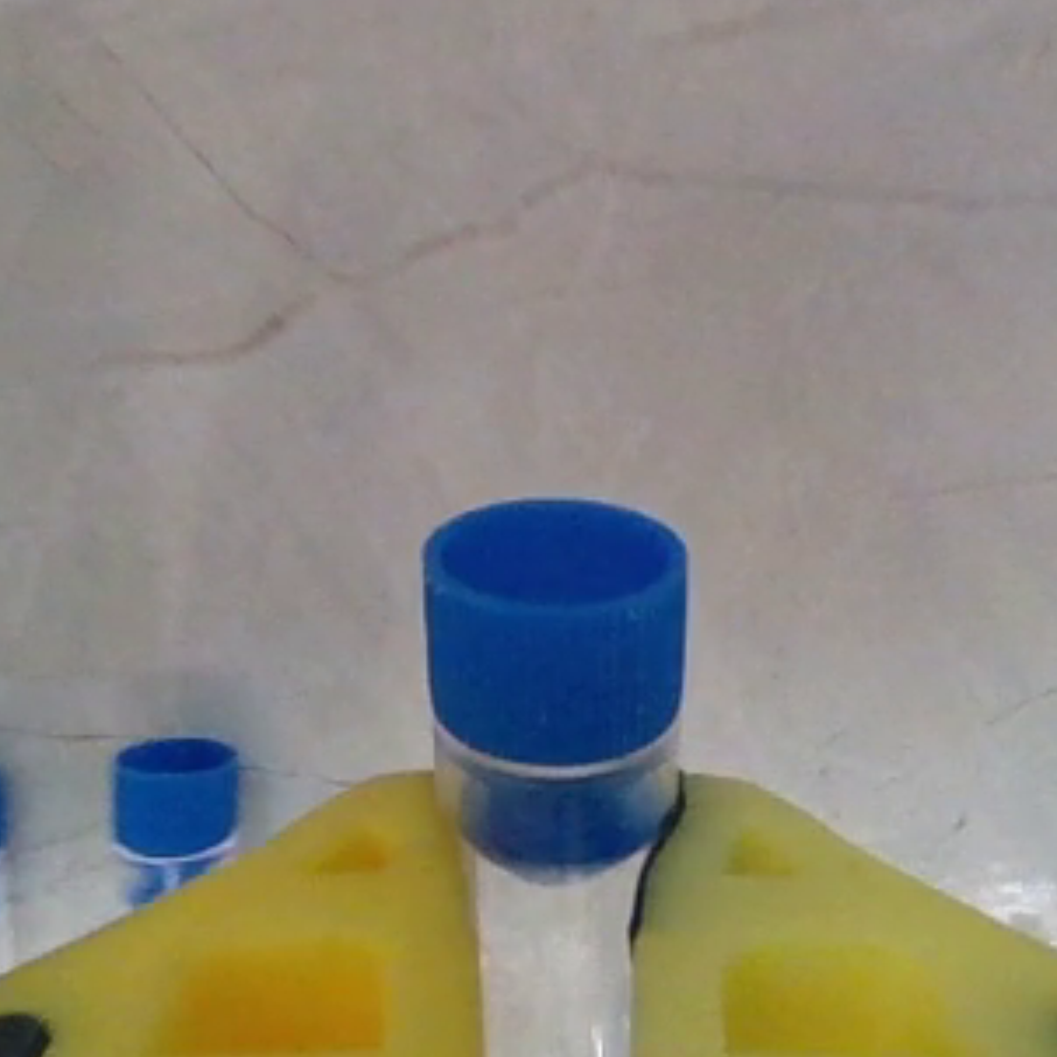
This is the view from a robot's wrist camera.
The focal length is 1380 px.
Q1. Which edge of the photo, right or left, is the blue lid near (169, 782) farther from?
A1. right

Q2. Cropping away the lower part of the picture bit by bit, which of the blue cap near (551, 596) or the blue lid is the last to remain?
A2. the blue cap

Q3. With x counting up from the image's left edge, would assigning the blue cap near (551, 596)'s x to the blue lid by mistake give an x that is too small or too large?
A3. too large

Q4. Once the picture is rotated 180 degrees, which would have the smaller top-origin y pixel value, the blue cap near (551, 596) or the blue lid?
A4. the blue lid

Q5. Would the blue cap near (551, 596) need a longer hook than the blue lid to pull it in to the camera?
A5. no

